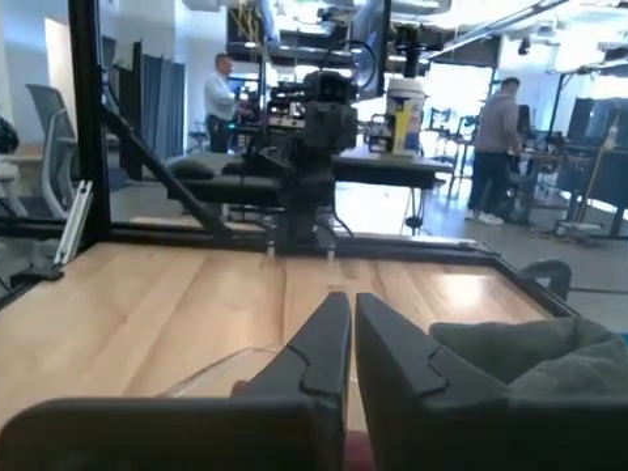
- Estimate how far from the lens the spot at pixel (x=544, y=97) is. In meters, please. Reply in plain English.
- Looks like 4.85 m.
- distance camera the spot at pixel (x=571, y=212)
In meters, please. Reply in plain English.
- The camera is 4.63 m from the spot at pixel (x=571, y=212).
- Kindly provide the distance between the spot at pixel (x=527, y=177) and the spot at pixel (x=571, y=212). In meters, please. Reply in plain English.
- About 0.65 m apart.
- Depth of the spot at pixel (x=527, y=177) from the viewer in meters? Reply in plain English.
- Roughly 4.54 m from the viewpoint.
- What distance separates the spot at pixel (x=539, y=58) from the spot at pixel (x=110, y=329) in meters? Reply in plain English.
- Best guess: 5.58 m.
